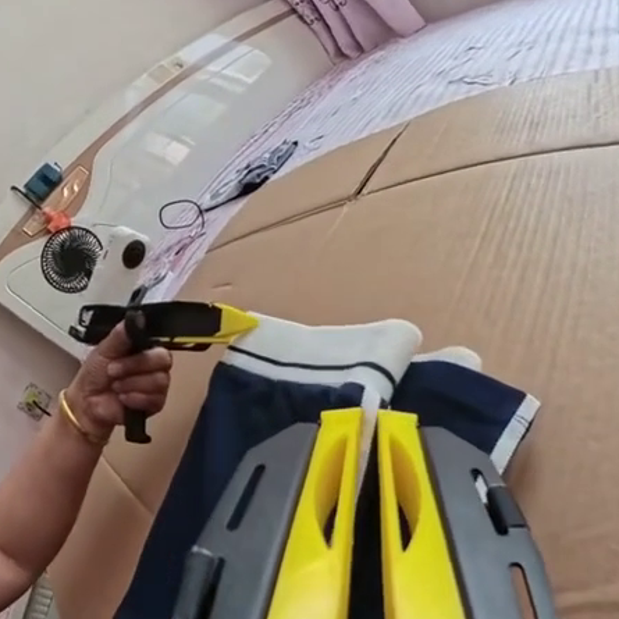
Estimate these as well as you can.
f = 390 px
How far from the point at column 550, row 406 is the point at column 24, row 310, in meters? 2.588 m
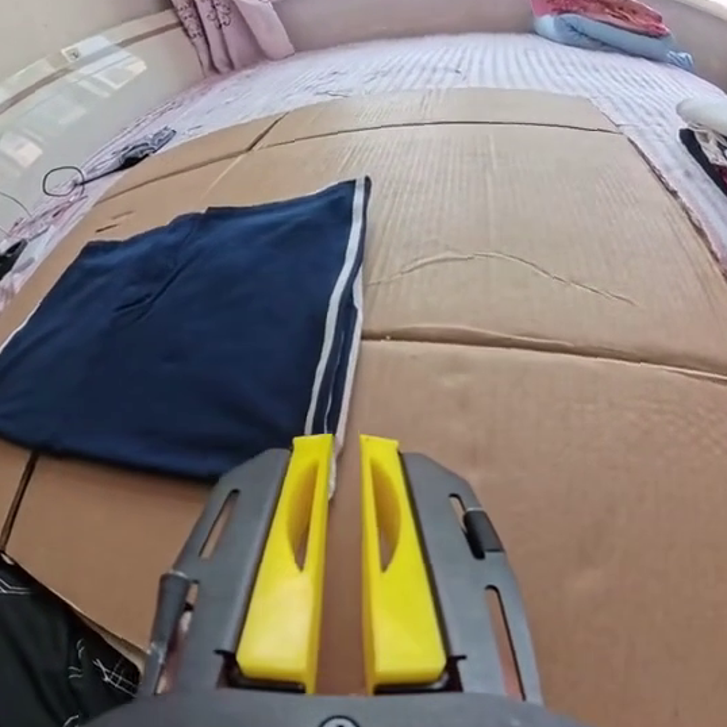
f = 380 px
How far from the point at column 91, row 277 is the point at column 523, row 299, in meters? 0.908 m
